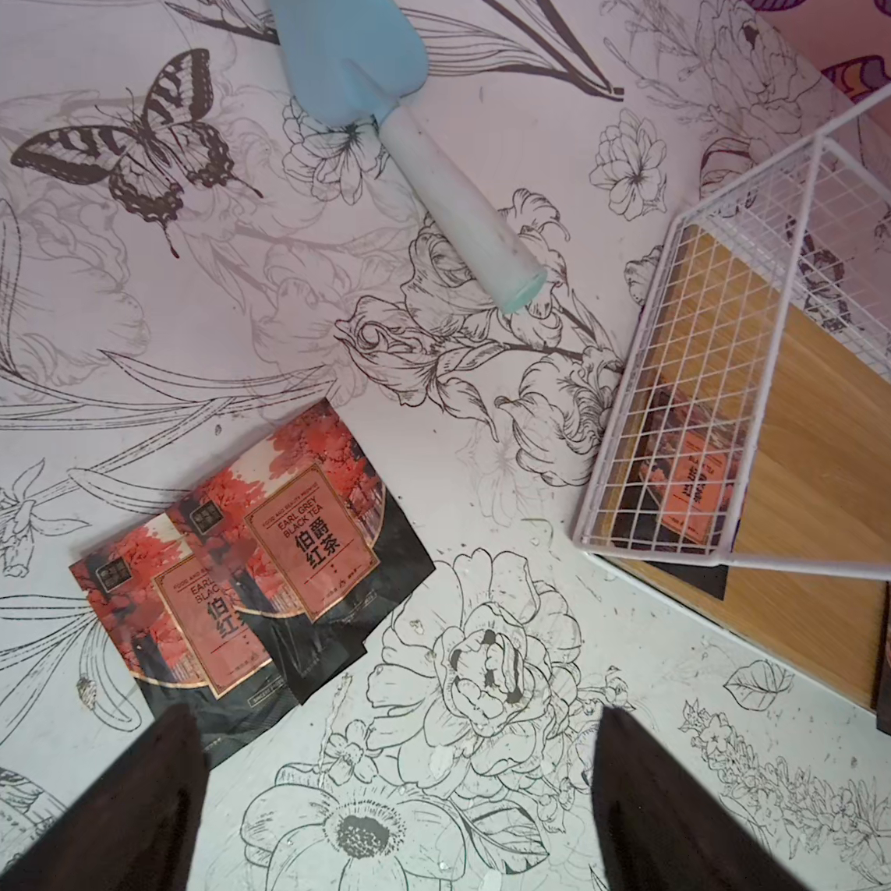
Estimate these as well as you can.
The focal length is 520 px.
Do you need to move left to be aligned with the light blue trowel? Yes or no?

yes

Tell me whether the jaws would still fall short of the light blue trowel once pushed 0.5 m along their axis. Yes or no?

no

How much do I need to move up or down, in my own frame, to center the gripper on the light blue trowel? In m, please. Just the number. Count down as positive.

-0.132

